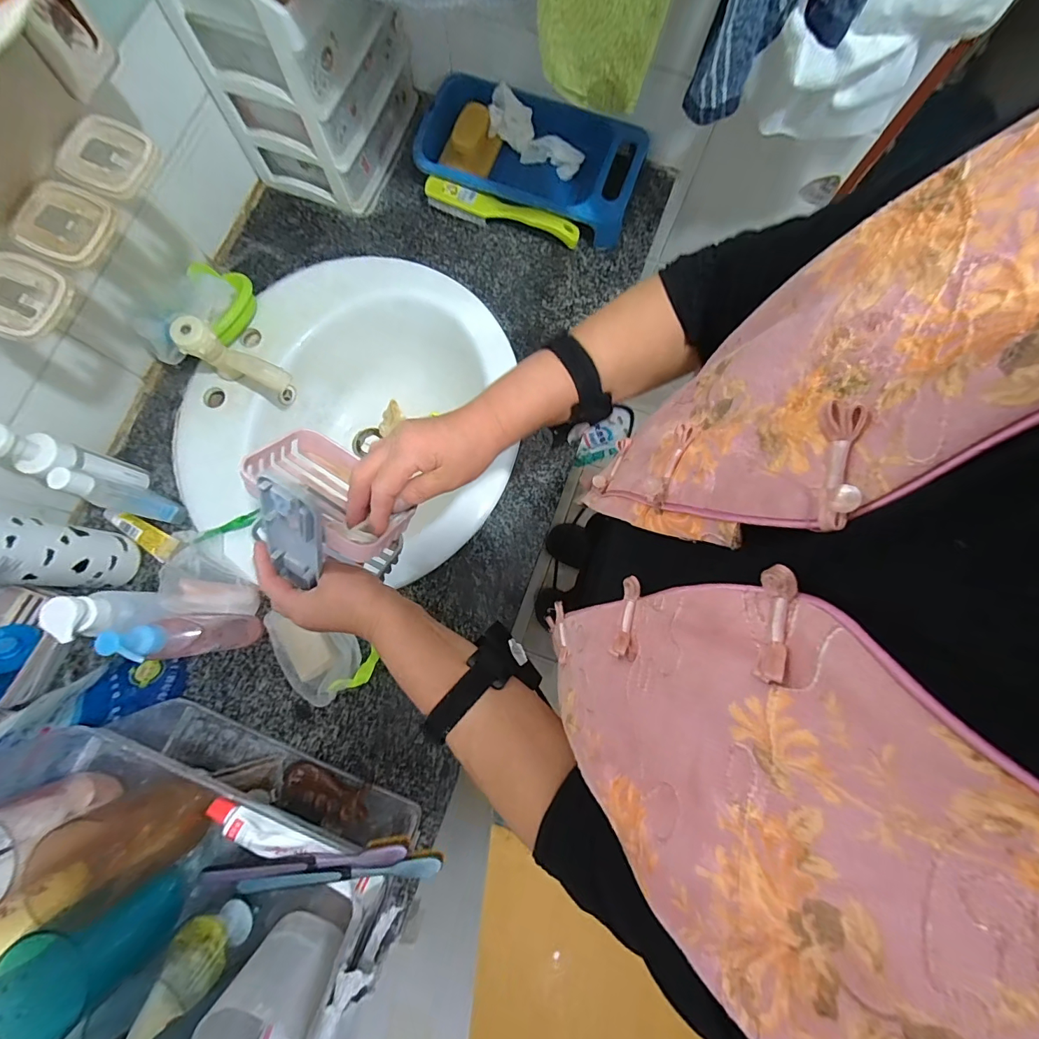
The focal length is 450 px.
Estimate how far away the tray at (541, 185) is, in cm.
66.5
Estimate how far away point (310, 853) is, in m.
0.38
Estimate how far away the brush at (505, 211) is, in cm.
65.8
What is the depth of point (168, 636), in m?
0.44
